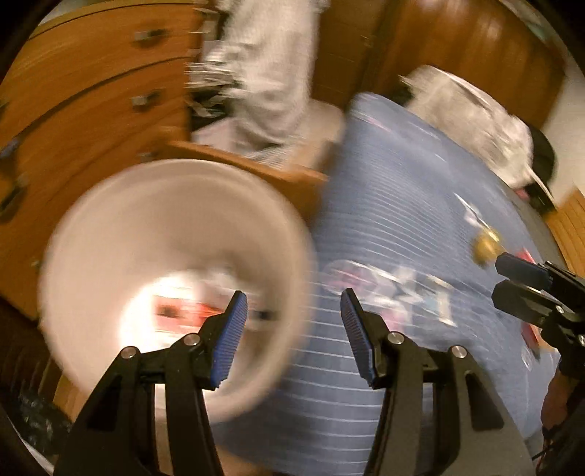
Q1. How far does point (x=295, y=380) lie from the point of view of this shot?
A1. Looks like 14 centimetres.

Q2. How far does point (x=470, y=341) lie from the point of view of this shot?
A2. Looks like 19 centimetres.

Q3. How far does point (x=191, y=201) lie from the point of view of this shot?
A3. Looks like 24 centimetres.

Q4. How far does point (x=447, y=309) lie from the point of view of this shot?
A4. Looks like 21 centimetres.

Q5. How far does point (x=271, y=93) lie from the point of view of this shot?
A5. Looks like 89 centimetres.

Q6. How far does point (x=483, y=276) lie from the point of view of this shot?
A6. Looks like 27 centimetres.

